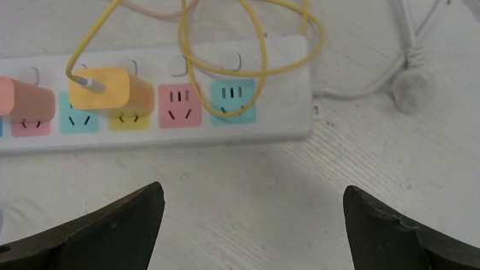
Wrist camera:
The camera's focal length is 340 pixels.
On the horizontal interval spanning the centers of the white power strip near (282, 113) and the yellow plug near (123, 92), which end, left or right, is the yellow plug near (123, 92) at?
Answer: left
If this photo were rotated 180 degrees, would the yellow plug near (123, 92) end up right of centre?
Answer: yes
